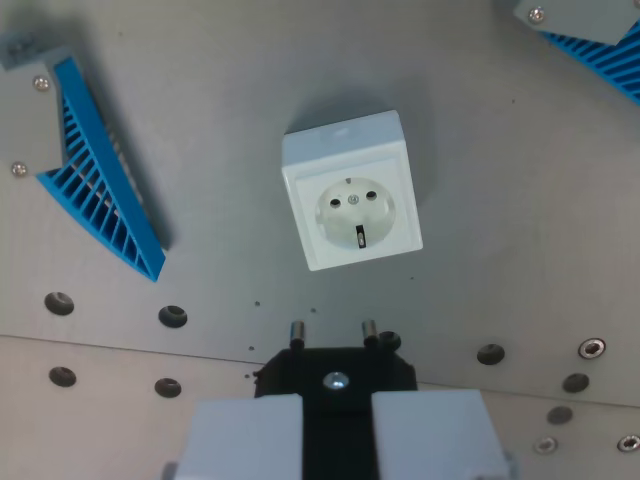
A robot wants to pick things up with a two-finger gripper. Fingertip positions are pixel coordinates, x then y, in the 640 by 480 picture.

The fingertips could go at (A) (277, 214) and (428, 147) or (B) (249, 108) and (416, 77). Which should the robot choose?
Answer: A

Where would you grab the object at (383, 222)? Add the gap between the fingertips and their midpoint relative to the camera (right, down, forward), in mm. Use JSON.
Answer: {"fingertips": [[277, 202], [429, 170]], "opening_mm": 83, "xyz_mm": [15, -31, 323]}

